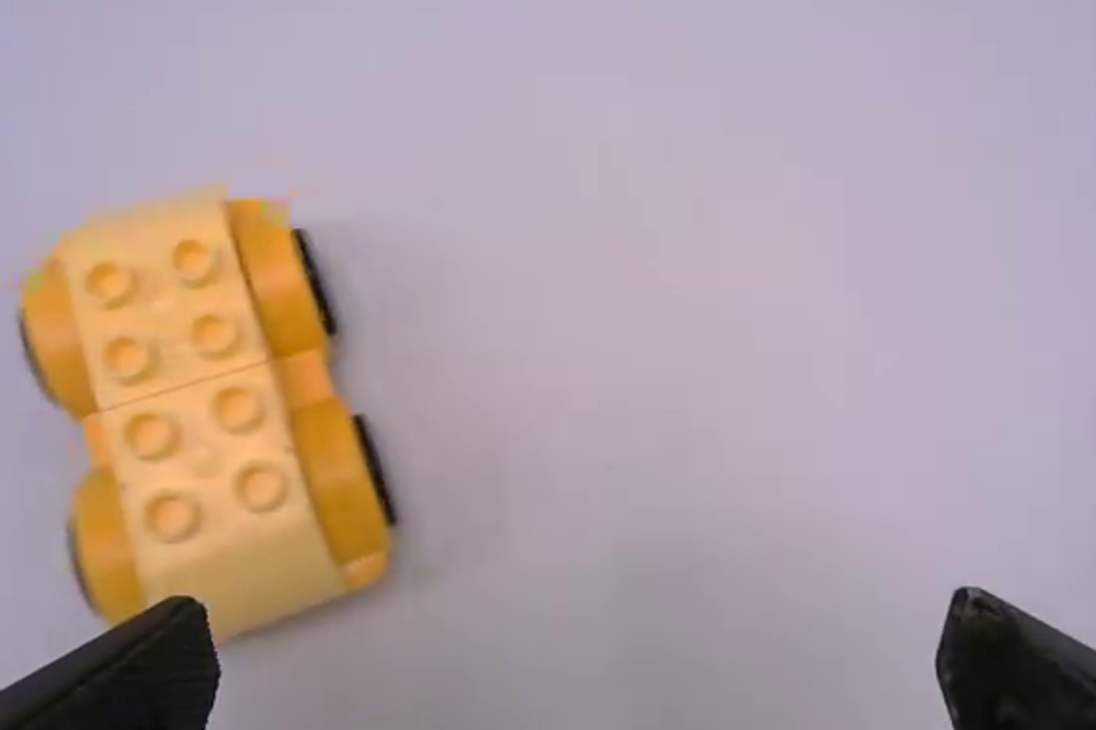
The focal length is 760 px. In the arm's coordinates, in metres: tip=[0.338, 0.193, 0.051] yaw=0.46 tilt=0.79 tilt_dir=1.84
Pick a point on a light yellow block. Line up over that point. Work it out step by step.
Light yellow block: at (168, 321)
Going straight down, the gripper lands at: (505, 622)
Gap right in the picture ≈ -0.072 m
Gap up in the picture ≈ 0.057 m
Picture right, in the arm's axes = (cos(yaw), sin(yaw)) = (cos(0.46), sin(0.46)) = (0.896, 0.444)
Picture up, in the arm's axes = (-sin(yaw), cos(yaw)) = (-0.444, 0.896)
Move = gap right × picture right + gap up × picture up = -0.072 × (0.896, 0.444) + 0.057 × (-0.444, 0.896) = (-0.090, 0.019) m
Target = tip + move = (0.338, 0.193) + (-0.090, 0.019) = (0.248, 0.212) m
Length of the move = √((-0.090)² + 0.019²) = 0.092 m
Lined up before moving (within 0.02 m)? 0.092 ≥ 0.02, so no
